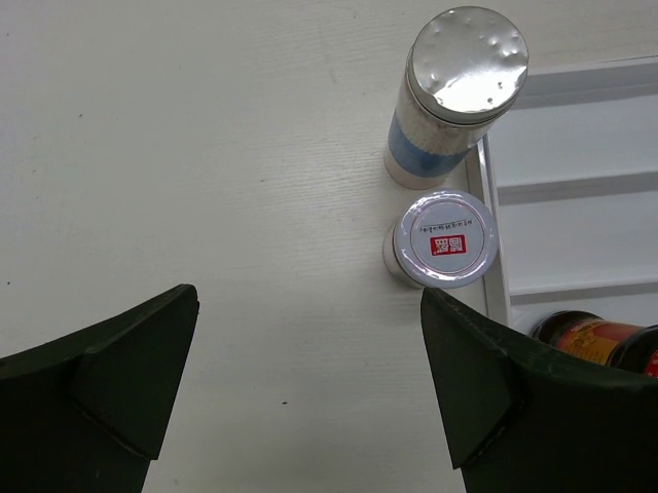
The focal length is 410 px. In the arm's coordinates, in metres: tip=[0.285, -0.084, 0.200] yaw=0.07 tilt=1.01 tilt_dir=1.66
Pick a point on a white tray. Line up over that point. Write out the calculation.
White tray: at (576, 205)
Spot straight below the gripper: (324, 299)
Gap right in the image ≈ 0.205 m
Gap up in the image ≈ 0.076 m
Image right, in the arm's axes = (cos(yaw), sin(yaw)) = (cos(0.07), sin(0.07)) = (0.998, 0.070)
Image up, in the arm's axes = (-sin(yaw), cos(yaw)) = (-0.070, 0.998)
Move = gap right × image right + gap up × image up = 0.205 × (0.998, 0.070) + 0.076 × (-0.070, 0.998) = (0.199, 0.090) m
Goal = tip + move = (0.285, -0.084) + (0.199, 0.090) = (0.484, 0.006) m
Distance to move = √(0.199² + 0.090²) = 0.218 m
Already lined up (within 0.02 m)? 0.218 ≥ 0.02, so no
